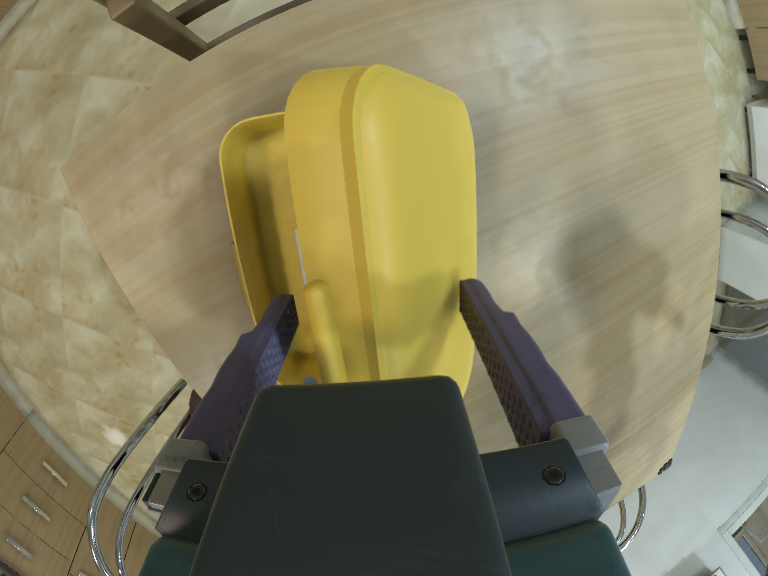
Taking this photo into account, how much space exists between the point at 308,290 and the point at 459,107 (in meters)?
0.120

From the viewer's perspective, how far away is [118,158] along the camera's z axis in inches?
8.33

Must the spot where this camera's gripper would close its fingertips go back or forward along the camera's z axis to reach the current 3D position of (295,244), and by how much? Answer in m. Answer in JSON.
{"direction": "forward", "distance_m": 0.094}

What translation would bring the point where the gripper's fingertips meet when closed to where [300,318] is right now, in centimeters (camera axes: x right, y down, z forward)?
(-6.8, 1.9, 11.9)

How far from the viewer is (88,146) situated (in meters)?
0.200

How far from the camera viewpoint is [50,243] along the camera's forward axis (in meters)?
0.846

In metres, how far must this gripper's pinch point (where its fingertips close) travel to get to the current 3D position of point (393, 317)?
0.057

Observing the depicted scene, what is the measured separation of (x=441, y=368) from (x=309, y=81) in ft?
0.449

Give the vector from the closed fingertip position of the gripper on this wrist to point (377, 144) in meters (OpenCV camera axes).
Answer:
(0.002, -0.047, -0.078)

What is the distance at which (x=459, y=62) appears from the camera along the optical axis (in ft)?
0.744

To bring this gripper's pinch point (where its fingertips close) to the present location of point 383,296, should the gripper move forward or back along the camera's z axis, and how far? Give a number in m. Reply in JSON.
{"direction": "back", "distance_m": 0.061}

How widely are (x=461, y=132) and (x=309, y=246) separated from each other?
103mm

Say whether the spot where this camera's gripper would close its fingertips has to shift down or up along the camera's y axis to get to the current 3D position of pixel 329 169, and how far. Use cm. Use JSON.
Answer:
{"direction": "up", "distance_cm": 4.1}

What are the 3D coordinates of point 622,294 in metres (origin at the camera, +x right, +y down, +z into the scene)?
(0.283, 0.008, 0.341)

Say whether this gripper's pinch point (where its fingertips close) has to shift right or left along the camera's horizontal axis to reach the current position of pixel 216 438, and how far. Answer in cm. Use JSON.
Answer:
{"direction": "left", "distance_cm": 4.2}

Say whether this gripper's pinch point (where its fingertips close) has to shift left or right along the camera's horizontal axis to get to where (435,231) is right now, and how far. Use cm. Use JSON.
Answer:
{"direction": "right", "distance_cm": 2.4}

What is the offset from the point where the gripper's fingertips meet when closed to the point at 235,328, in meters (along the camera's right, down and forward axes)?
(-0.129, 0.029, 0.118)

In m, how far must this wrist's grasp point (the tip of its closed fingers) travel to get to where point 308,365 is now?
0.152

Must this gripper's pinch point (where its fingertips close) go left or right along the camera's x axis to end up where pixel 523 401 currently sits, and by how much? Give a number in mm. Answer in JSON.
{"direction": "right", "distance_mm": 42}

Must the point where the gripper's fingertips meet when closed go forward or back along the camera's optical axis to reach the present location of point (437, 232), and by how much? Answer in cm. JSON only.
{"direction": "back", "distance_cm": 3.2}
